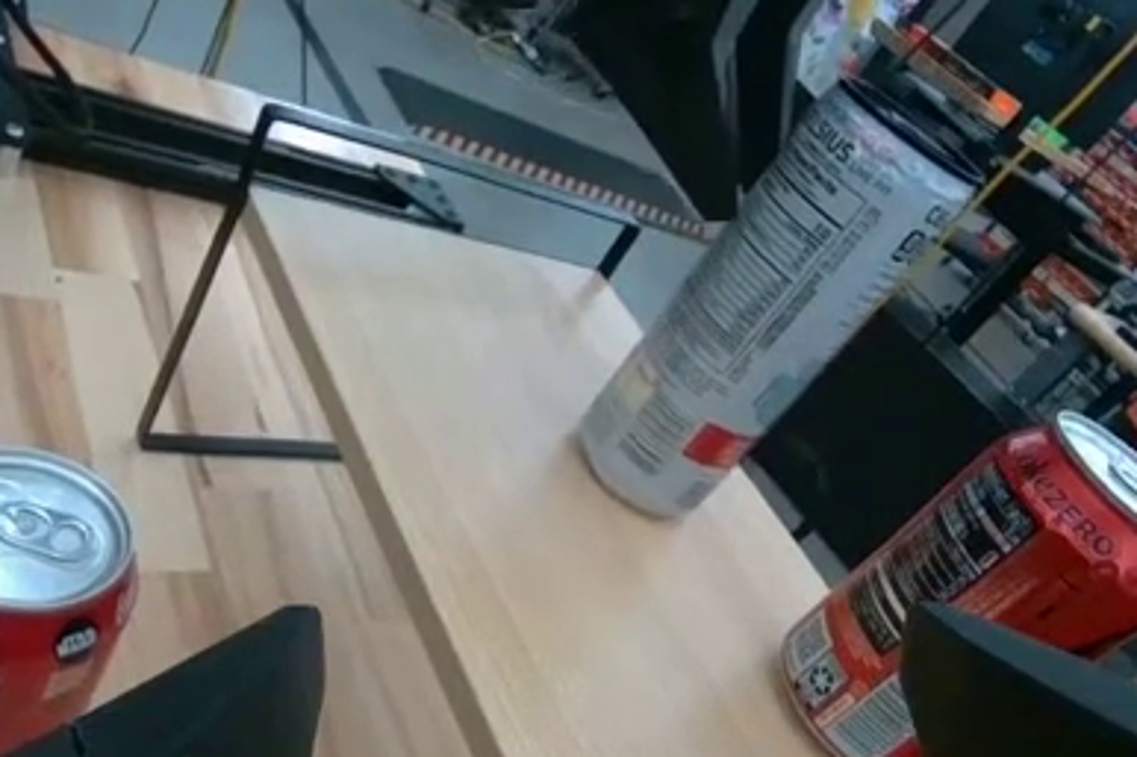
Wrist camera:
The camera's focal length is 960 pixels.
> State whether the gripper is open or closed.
It is open.
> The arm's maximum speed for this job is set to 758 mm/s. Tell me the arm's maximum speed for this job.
The arm's maximum speed is 758 mm/s.
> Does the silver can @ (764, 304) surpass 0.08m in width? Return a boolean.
false
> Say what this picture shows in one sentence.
A gripper's view of two red soda cans and a tall, light grey Celsius can around a small wooden shelf with a black metal frame.
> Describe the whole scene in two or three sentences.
A pale wooden shelf with a thin black metal frame stands on a wooden work surface, with a tall grey can and a red Coke Zero can on it. Another red can is at the left, and two dark gripper fingers reach in from the bottom corners. Behind them is a cluttered workshop with a grey floor, cables and dark equipment.
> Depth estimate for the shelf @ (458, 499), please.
0.312m
